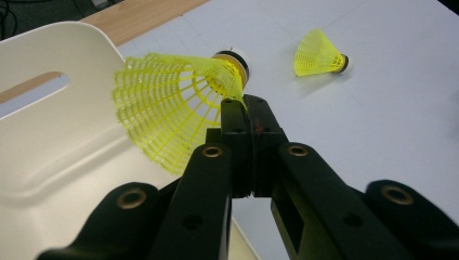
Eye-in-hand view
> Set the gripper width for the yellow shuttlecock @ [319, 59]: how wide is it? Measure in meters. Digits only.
0.058
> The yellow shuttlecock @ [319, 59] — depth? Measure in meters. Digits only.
0.324
